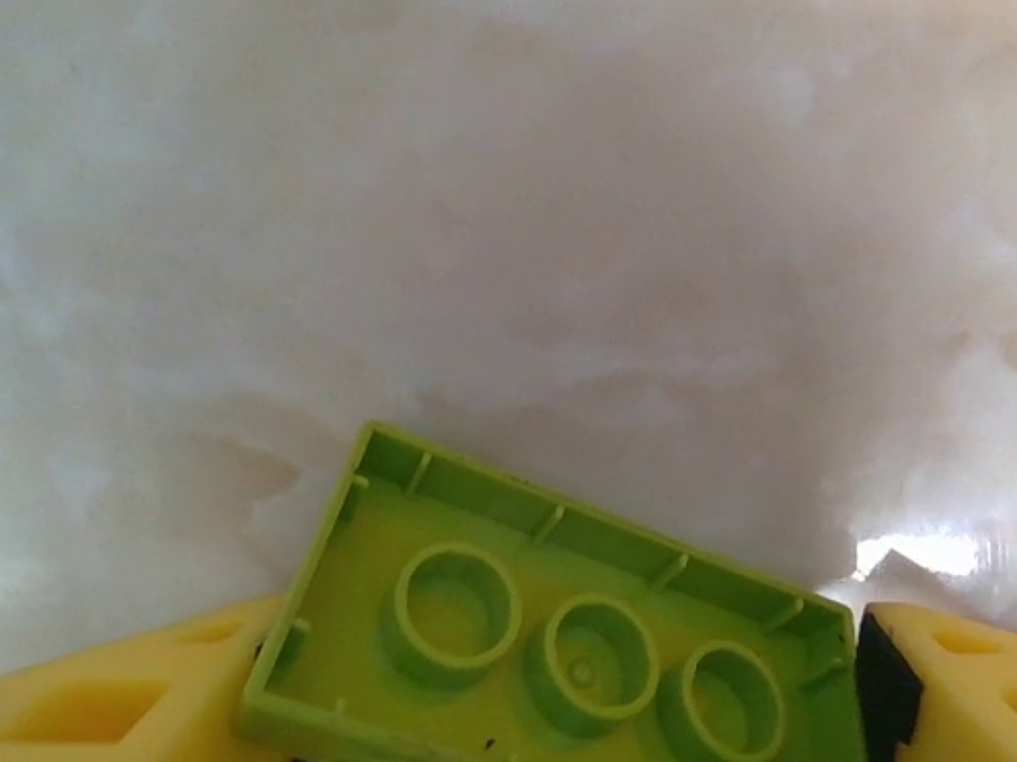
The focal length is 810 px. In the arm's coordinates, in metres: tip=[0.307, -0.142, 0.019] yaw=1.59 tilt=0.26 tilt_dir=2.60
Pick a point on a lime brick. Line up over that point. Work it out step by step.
Lime brick: at (559, 633)
Going straight down, the gripper lands at: (591, 638)
Error right in the image ≈ -0.005 m
Error up in the image ≈ 0.008 m
Image right, in the arm's axes = (cos(yaw), sin(yaw)) = (cos(1.59), sin(1.59)) = (-0.019, 1.000)
Image up, in the arm's axes = (-sin(yaw), cos(yaw)) = (-1.000, -0.019)
Move = error right × image right + error up × image up = -0.005 × (-0.019, 1.000) + 0.008 × (-1.000, -0.019) = (-0.008, -0.005) m
Goal = tip + move = (0.307, -0.142) + (-0.008, -0.005) = (0.299, -0.147) m
Length of the move = √((-0.008)² + (-0.005)²) = 0.009 m
Lined up before the move (within 0.02 m)? 0.009 < 0.02, so yes
